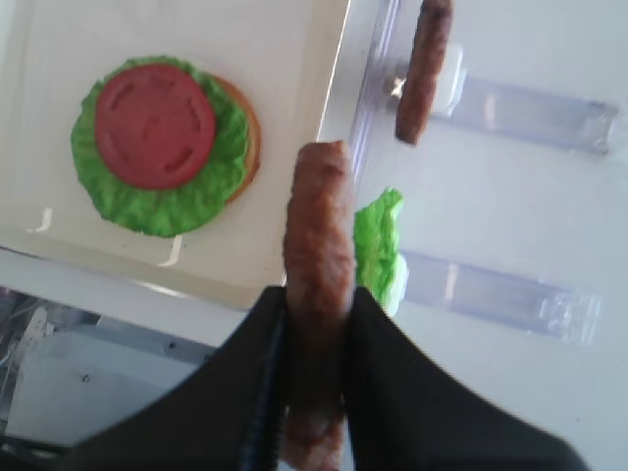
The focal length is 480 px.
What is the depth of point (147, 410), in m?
0.067
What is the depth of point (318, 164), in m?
0.117
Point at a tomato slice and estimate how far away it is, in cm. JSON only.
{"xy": [155, 118], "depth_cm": 31.2}
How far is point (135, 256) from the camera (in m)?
0.348
